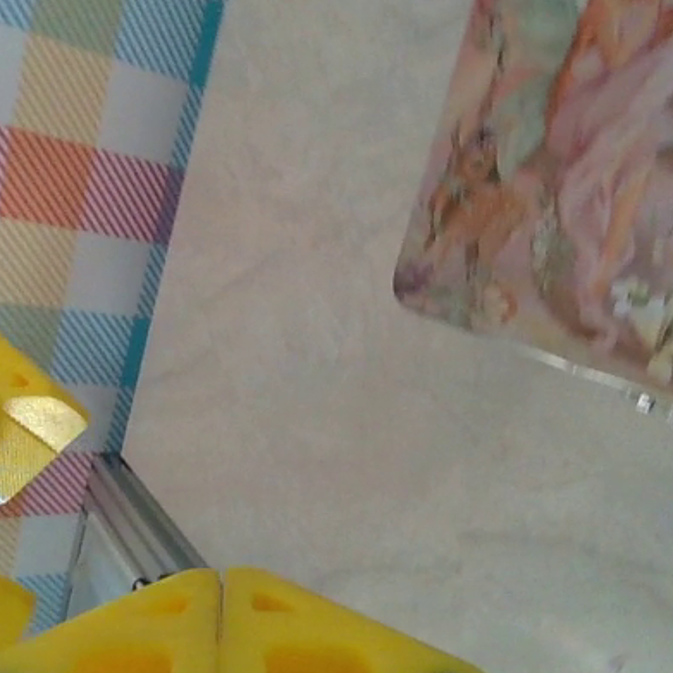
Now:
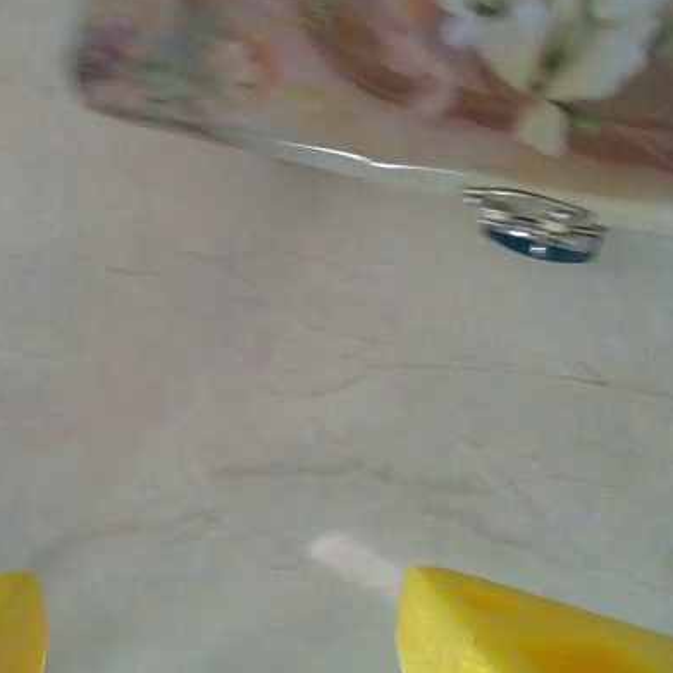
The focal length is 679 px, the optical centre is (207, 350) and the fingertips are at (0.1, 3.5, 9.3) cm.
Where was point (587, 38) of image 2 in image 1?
out of view
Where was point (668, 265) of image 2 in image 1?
out of view
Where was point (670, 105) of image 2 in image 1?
out of view
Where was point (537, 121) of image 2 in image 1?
[659, 363]
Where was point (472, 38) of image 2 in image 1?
[627, 313]
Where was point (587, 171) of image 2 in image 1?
out of view
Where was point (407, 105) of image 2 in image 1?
[591, 343]
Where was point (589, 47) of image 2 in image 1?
out of view
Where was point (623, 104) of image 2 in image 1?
out of view
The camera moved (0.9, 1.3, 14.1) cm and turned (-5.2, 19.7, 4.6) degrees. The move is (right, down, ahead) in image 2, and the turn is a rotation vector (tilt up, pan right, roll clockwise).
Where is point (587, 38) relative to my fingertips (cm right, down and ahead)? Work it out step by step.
Match in image 1: out of view, so can't triangulate
Depth by eye ≈ 10.8 cm
Right of the camera = (x − centre x) × depth / focal length = (587 − 207) × 10.8 / 679 = 6.0 cm
Down from the camera = (y − centre y) × depth / focal length = (38 − 350) × 10.8 / 679 = -5.0 cm
Offset = (right, down, depth) − fingertips = (6.0, -5.0, 10.8) − (0.1, 3.5, 9.3) = (5.9, -8.5, 1.5) cm
Would the fingertips close on that exact spot? no
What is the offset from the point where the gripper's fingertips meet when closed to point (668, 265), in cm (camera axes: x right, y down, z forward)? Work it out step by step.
Match in image 1: out of view, so can't triangulate
Depth by eye ≈ 17.3 cm
Right of the camera ≈ 11.9 cm
Down from the camera ≈ -2.2 cm
Offset = (right, down, depth) − fingertips = (11.9, -2.2, 17.3) − (0.1, 3.5, 9.3) = (11.8, -5.7, 8.0) cm
Would the fingertips close on that exact spot? no
